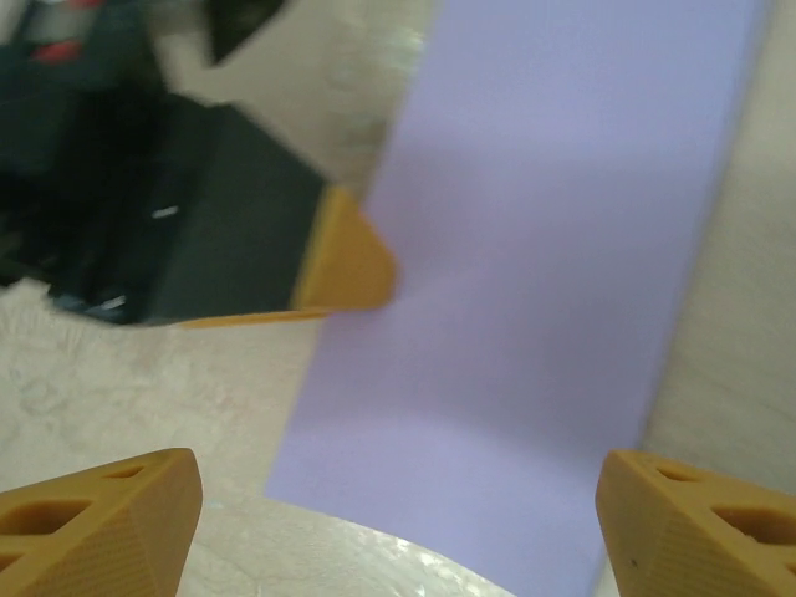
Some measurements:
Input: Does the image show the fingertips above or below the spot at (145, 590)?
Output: above
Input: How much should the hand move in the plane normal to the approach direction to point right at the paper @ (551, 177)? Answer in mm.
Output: right: 48, up: 36
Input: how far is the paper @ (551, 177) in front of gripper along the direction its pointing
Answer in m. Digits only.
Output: 0.089
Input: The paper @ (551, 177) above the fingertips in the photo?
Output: yes
